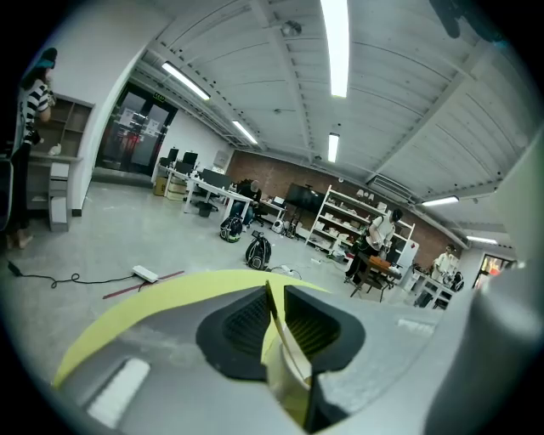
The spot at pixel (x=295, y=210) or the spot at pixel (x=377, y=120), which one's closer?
In this photo, of the spot at pixel (x=377, y=120) and the spot at pixel (x=295, y=210), the one closer to the camera is the spot at pixel (x=377, y=120).

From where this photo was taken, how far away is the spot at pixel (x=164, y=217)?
The estimated depth of the spot at pixel (x=164, y=217) from the camera is 1.76 meters.

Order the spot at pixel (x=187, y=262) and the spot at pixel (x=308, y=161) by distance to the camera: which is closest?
Of the two, the spot at pixel (x=187, y=262) and the spot at pixel (x=308, y=161), the one nearest the camera is the spot at pixel (x=187, y=262).

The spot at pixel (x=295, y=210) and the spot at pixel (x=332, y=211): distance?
The spot at pixel (x=332, y=211) lies at a distance from the spot at pixel (x=295, y=210) of about 1.18 meters.

